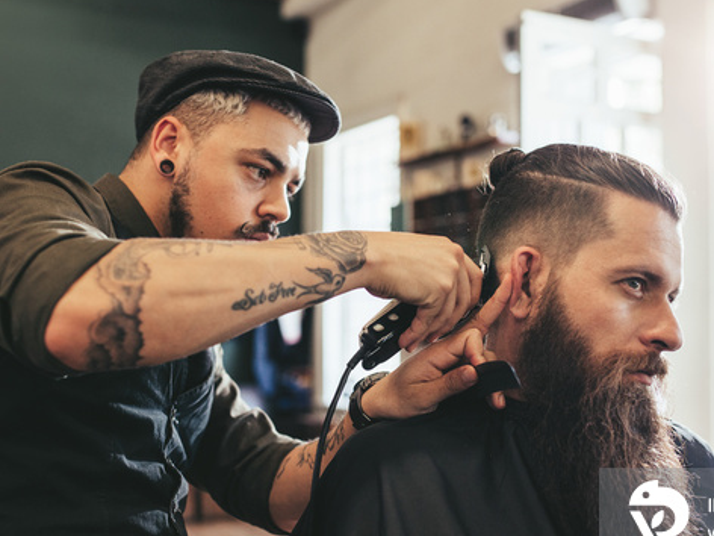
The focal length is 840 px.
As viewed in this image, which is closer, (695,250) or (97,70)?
(695,250)

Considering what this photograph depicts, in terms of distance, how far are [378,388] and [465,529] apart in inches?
11.8

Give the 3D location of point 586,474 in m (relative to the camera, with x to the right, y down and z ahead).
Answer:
(0.40, 0.36, 1.43)

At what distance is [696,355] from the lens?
379 centimetres

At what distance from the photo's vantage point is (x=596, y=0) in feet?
14.0

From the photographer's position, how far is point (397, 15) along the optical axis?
6325 millimetres

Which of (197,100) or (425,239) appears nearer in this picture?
(425,239)

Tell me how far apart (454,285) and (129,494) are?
65 centimetres

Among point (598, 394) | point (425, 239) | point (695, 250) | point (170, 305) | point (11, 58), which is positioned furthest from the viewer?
point (11, 58)

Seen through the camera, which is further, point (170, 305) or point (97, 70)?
point (97, 70)

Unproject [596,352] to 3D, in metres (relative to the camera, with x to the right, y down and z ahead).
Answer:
(0.42, 0.15, 1.45)

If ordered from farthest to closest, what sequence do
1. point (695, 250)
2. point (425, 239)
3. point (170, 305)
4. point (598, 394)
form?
1. point (695, 250)
2. point (598, 394)
3. point (425, 239)
4. point (170, 305)

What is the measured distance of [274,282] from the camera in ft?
3.46

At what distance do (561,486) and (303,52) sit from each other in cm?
672

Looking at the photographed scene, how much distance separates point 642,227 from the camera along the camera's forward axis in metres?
1.48

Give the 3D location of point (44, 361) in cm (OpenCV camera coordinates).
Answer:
(-37, 11, 99)

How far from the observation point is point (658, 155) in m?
4.23

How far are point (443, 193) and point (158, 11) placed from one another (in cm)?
323

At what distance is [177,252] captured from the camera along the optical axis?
104 cm

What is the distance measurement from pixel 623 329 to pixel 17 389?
1.00 meters

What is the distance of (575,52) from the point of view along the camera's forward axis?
433 centimetres

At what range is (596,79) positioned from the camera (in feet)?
13.4

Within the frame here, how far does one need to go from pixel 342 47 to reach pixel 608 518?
241 inches
